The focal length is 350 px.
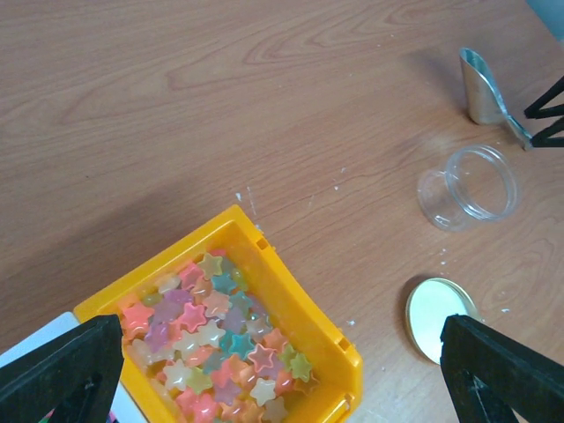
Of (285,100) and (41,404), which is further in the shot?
(285,100)

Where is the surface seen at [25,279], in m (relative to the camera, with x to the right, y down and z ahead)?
(-0.191, 0.050, 0.257)

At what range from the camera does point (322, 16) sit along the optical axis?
45.6cm

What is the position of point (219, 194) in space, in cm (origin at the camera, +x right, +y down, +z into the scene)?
(-5.6, -1.8, 32.8)

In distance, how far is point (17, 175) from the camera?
280mm

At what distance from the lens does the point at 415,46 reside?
0.49 metres

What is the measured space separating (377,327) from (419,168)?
0.653 ft

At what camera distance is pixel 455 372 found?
0.284ft

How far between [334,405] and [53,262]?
240 mm

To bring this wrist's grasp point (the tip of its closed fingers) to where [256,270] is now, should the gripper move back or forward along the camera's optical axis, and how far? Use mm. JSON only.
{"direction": "forward", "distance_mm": 166}

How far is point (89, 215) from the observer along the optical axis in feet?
0.94

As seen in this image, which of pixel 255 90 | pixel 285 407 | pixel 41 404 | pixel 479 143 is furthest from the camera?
pixel 479 143

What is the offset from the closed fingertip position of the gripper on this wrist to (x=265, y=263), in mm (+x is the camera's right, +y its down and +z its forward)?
(-10, 1, 147)

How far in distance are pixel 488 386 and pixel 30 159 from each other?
343 mm

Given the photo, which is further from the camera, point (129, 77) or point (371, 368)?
point (129, 77)

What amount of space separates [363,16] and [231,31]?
0.668 ft

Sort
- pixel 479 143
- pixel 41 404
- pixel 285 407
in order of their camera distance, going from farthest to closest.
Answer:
pixel 479 143 > pixel 285 407 > pixel 41 404

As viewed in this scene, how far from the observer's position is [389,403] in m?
0.31

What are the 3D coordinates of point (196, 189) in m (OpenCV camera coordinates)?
(-0.076, -0.022, 0.322)

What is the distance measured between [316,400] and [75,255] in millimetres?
222

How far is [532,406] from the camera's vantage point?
61 millimetres

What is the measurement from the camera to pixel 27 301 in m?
0.25

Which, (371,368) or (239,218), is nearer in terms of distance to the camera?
(239,218)

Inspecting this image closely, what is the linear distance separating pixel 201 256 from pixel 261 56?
0.831ft

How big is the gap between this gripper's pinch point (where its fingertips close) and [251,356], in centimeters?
19.6

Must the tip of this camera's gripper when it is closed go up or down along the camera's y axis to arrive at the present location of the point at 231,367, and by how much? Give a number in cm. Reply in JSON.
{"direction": "down", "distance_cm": 8.4}

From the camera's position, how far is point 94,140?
309 mm
